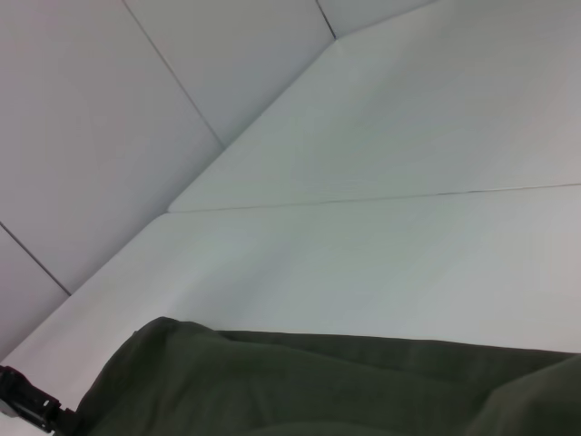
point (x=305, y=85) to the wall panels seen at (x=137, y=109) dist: 0.332 m
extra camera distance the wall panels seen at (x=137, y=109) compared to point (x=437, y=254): 0.502 m
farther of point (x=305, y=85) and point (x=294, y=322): point (x=305, y=85)
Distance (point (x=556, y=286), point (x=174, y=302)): 0.430 m
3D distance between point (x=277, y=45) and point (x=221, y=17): 0.140 m
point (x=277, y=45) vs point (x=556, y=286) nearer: point (x=556, y=286)
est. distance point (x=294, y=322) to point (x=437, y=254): 0.138 m
